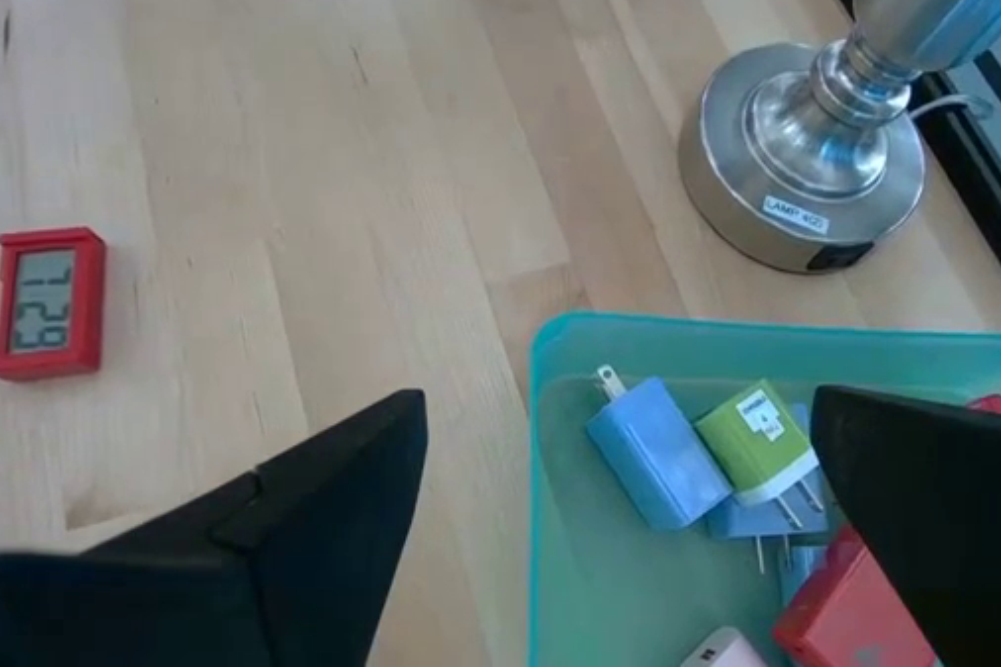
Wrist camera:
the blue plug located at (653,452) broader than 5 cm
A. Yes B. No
B. No

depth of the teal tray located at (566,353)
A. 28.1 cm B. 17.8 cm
A. 28.1 cm

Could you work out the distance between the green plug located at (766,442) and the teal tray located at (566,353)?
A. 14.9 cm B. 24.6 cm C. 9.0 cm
C. 9.0 cm

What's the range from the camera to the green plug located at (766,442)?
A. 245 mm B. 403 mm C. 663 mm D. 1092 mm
A. 245 mm

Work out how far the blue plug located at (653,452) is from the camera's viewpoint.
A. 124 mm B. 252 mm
B. 252 mm

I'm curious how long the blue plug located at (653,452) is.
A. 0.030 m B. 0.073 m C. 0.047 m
B. 0.073 m

